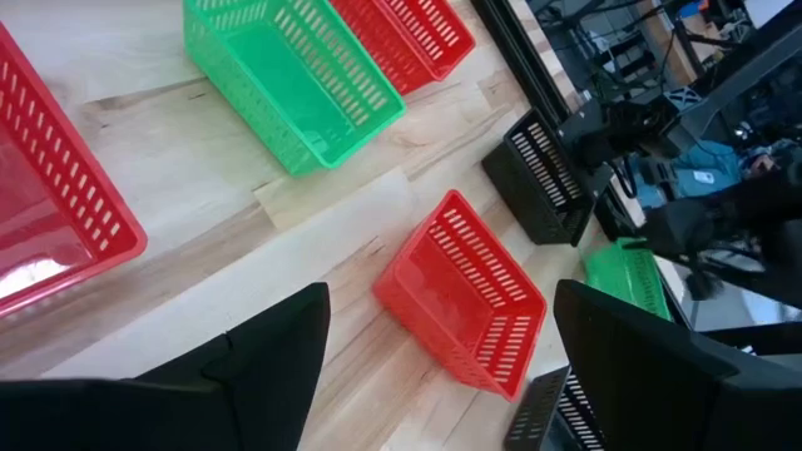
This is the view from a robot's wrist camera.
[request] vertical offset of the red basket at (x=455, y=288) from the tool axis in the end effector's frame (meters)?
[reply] 0.136m down
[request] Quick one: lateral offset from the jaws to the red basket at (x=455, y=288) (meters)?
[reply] 0.038m to the right
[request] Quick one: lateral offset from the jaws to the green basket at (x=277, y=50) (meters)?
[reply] 0.124m to the left
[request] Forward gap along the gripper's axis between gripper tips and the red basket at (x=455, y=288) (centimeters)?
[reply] around 26.0cm
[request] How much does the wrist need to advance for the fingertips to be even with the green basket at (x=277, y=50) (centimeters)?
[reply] around 29.1cm
